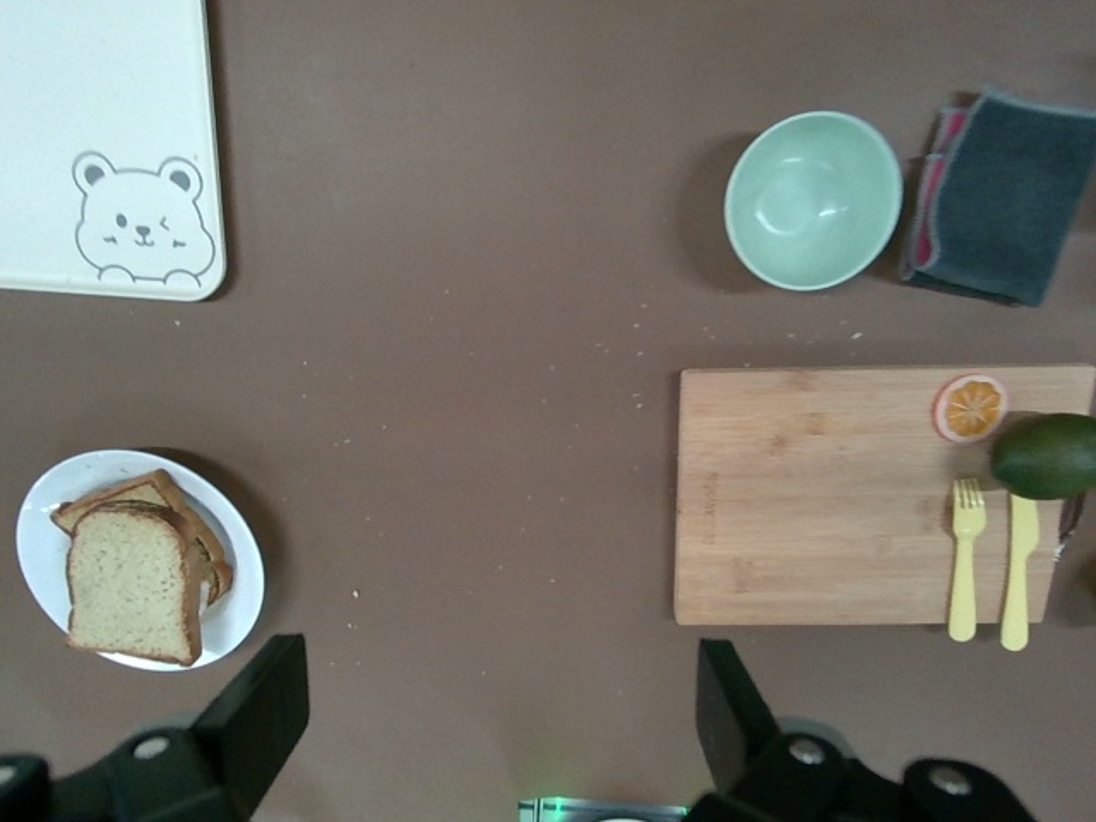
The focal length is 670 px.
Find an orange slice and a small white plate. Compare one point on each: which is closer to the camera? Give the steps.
Orange slice: at (971, 403), depth ≈ 53.0 cm
Small white plate: at (230, 617), depth ≈ 61.4 cm
Depths: 53.0 < 61.4
Closer to the camera: orange slice
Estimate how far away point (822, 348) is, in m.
0.542
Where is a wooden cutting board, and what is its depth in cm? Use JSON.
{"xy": [816, 475], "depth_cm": 55.7}
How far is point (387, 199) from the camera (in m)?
0.527
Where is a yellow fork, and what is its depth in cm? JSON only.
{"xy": [968, 506], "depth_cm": 54.9}
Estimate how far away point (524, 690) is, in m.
0.651
